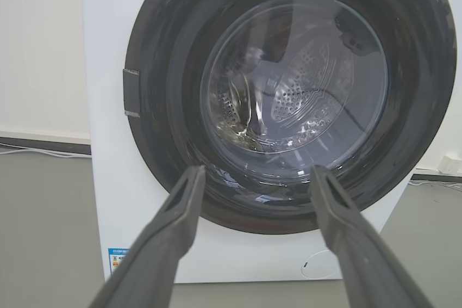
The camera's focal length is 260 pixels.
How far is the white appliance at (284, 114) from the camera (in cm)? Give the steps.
Actual size ≈ 53.5 cm
Endpoints: (89, 114), (443, 114)
Apparent size = 443 - 89 = 354 px
Depth = focal length · actual size / apparent size = 260 · 53.5 / 354 = 39.3 cm
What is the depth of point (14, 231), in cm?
61.9
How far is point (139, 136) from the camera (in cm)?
36.7
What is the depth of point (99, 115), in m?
0.36
